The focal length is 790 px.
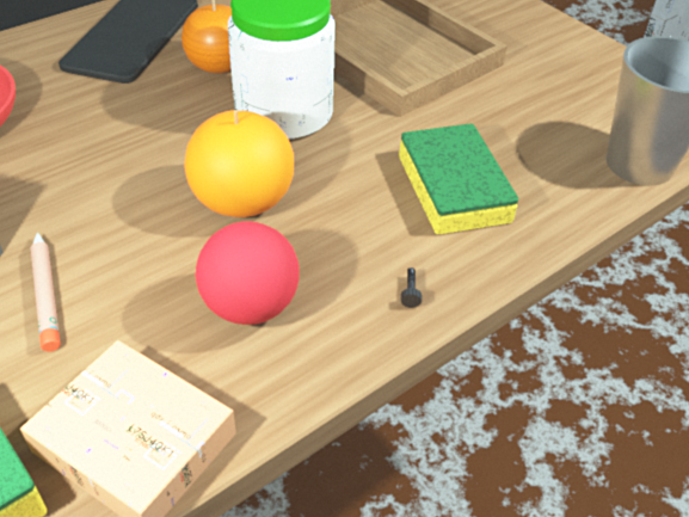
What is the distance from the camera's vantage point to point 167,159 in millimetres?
642

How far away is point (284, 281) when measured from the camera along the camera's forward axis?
19.33 inches

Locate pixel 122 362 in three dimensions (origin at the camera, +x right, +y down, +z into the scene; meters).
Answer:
(-0.131, 0.061, 0.470)

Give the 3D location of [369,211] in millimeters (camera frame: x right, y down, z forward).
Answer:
(19, -36, 605)

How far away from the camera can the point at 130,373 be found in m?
0.465

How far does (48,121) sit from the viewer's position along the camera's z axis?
0.672 meters

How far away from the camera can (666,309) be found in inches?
67.84

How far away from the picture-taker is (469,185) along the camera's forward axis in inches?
23.25

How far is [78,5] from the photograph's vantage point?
1161mm

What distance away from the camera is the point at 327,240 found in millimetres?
582

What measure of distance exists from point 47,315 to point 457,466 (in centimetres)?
107.4

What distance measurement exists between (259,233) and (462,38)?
0.382 meters

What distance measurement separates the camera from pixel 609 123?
694mm

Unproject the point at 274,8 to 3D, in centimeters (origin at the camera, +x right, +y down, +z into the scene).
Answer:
(-5.4, -19.2, 60.1)
